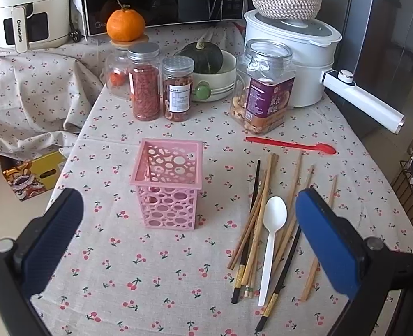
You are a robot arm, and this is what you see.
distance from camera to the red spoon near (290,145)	46.8 cm
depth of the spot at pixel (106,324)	23.3 cm
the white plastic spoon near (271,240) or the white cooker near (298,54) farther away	the white cooker
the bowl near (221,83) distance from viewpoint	50.3 cm
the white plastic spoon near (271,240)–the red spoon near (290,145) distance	21.2 cm
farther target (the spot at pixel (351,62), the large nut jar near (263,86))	the spot at pixel (351,62)
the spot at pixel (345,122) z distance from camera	53.2 cm
